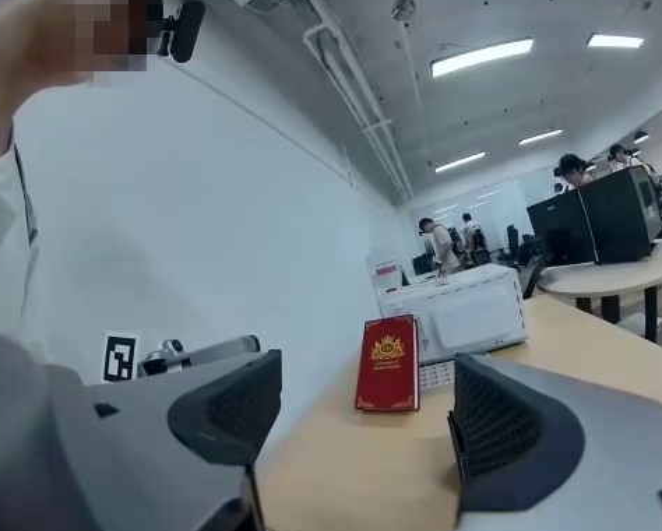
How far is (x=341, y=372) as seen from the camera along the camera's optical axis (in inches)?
34.08

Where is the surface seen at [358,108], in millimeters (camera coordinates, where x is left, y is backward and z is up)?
(-246, -1856, 1641)

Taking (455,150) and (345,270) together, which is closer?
(345,270)

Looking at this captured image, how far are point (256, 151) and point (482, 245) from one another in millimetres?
4487

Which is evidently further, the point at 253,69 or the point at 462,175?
the point at 462,175

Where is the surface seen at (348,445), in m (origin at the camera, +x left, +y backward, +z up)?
(-0.030, -0.430, -0.436)

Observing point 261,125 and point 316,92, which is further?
point 316,92

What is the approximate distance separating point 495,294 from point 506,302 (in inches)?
1.84

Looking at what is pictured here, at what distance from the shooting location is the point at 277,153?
3.851ft

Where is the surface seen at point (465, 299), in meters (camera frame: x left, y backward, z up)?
(-0.410, -0.567, -0.112)

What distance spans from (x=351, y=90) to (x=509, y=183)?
496.3 centimetres

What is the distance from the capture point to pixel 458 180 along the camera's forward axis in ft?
15.050

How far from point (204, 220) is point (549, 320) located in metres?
1.295

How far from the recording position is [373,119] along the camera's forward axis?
2265 mm

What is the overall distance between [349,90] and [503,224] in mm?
4945

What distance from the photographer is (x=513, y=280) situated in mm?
502

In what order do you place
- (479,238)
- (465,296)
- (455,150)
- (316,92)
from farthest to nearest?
(455,150)
(479,238)
(316,92)
(465,296)

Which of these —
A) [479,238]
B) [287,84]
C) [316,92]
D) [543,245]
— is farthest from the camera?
[479,238]

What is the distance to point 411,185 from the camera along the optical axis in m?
5.205

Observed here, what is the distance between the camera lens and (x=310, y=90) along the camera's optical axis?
201.2cm

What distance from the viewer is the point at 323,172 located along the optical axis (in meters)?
1.737

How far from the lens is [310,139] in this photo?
5.572 ft

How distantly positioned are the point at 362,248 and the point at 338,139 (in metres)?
1.588
